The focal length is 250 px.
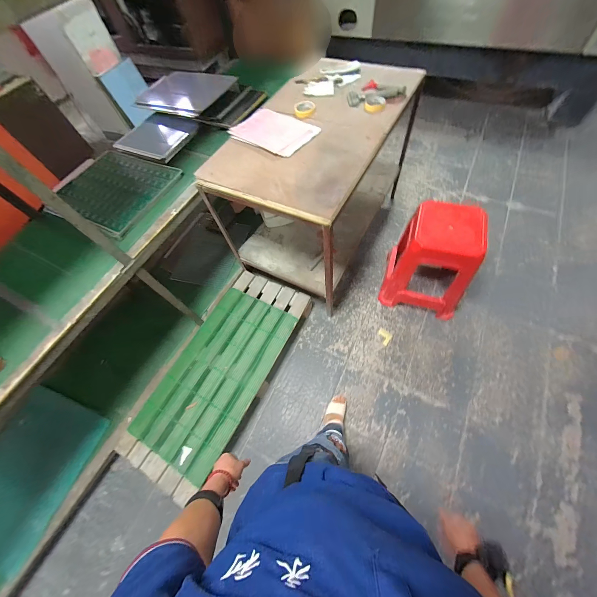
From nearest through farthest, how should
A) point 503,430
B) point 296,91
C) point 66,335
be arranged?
point 66,335 → point 503,430 → point 296,91

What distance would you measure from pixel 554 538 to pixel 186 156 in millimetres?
2279

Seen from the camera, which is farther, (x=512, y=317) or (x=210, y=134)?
(x=512, y=317)

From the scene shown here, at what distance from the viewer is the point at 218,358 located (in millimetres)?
1336

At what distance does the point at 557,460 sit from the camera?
108.1cm

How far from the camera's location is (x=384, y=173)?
170.3 cm

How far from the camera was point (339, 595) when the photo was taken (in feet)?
0.579

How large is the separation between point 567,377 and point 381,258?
110.3cm

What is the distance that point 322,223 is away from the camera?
85.9 centimetres

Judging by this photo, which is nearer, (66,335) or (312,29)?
(66,335)

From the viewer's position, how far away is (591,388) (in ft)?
4.036

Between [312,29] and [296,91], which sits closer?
[296,91]

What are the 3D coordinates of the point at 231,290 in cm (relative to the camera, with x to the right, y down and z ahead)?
(-41.2, -4.8, 155.7)

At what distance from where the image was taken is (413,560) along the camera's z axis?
0.752 feet

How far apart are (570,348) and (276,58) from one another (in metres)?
2.655

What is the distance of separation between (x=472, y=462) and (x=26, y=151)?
300.9 cm

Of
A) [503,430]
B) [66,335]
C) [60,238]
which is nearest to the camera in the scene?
[66,335]

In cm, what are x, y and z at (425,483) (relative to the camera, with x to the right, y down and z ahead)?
(55.4, 81.1, 110.8)

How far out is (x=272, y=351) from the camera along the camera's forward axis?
1.324 m

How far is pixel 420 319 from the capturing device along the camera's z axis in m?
1.445

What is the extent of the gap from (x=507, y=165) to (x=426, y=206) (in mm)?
1506

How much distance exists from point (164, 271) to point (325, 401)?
130.8cm

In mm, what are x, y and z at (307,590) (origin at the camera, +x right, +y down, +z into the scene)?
(6, 203, 175)
